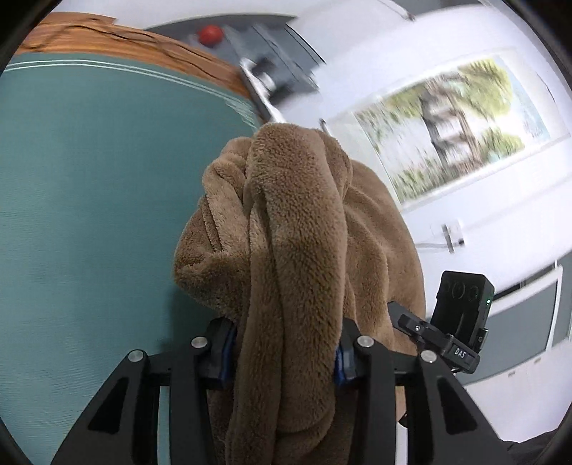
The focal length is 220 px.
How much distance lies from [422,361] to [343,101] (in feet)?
5.057

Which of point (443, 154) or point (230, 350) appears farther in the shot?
point (443, 154)

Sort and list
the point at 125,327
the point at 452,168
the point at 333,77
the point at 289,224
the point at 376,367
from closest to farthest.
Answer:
1. the point at 376,367
2. the point at 289,224
3. the point at 125,327
4. the point at 452,168
5. the point at 333,77

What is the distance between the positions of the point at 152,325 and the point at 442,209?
1409 millimetres

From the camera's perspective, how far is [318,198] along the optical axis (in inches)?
3.46

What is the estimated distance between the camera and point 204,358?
0.248 feet

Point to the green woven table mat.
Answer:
(89,200)

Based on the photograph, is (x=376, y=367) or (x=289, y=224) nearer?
(x=376, y=367)

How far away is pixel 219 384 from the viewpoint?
0.069 meters

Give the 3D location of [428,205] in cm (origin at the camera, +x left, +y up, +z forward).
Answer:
(-87.3, 23.4, 108.6)

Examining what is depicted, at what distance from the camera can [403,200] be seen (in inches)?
45.38

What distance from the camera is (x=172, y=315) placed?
20.1cm

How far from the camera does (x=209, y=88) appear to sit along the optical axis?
0.388m

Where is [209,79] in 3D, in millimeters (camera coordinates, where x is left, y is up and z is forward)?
(172, 397, 399)

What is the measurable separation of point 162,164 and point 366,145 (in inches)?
49.88

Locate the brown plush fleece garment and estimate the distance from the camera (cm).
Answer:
(297, 229), 8.4 cm

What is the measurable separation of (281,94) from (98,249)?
4.922 ft

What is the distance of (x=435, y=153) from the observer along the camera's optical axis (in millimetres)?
968

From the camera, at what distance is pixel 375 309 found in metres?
0.111
